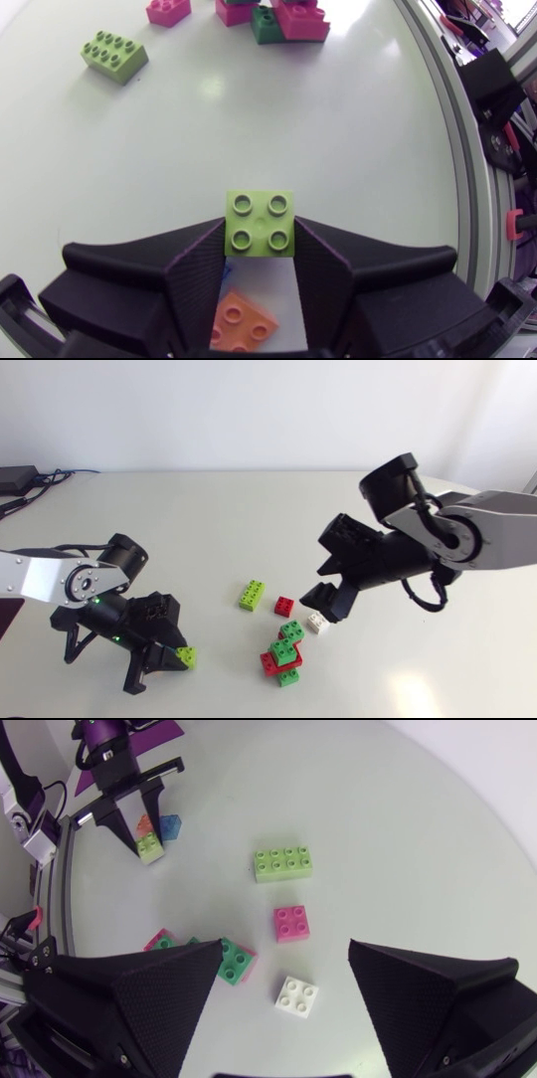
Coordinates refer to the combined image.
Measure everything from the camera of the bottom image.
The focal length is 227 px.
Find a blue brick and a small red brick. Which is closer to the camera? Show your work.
Blue brick: pixel (168, 825), depth ≈ 26.9 cm
Small red brick: pixel (294, 922), depth ≈ 21.8 cm
Comparison: 21.8 < 26.9
Answer: small red brick
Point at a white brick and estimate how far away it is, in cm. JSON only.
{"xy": [297, 995], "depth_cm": 18.7}
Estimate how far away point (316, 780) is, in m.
0.349
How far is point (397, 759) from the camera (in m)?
0.413
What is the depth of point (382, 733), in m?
0.482
